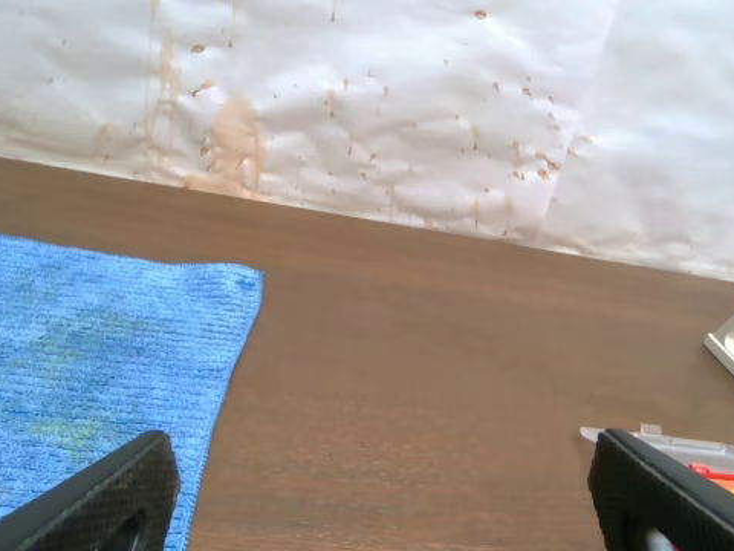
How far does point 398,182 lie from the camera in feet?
1.973

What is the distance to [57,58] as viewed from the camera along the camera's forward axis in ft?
1.745

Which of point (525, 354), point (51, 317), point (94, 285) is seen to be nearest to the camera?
point (51, 317)

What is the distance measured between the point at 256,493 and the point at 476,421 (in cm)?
16.0

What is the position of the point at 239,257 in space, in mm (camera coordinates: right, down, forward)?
(-123, -17, 478)

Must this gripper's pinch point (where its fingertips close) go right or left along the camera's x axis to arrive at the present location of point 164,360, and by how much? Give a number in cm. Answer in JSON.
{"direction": "left", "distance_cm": 14.0}

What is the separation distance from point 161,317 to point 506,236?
433mm

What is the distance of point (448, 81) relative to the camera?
549 millimetres

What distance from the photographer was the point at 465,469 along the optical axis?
312 millimetres

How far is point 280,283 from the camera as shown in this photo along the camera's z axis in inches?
17.87

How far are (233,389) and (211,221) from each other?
10.00 inches

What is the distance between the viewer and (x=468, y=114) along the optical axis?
1.856 ft

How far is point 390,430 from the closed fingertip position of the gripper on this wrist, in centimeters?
24.1

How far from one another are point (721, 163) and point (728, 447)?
387 millimetres

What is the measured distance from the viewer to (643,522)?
0.072 metres

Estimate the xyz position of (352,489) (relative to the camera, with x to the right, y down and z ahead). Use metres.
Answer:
(-0.008, 0.123, 0.285)

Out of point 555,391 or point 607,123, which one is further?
point 607,123

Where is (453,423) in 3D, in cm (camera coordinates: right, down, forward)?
(6.0, 10.3, 34.4)

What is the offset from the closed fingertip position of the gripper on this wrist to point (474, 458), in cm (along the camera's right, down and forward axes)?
(6.9, 8.3, 22.5)

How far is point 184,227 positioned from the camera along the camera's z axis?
50.8 cm

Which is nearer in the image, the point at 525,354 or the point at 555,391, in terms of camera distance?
the point at 555,391

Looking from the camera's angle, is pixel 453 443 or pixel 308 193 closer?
pixel 453 443

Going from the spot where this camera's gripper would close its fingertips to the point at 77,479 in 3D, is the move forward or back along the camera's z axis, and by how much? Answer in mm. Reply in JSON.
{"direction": "back", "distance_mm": 19}

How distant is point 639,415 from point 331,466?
0.256 m

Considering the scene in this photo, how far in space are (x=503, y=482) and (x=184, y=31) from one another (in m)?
0.522

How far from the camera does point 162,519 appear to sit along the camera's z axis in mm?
96

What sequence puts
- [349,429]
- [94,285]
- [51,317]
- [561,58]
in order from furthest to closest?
[561,58], [94,285], [51,317], [349,429]
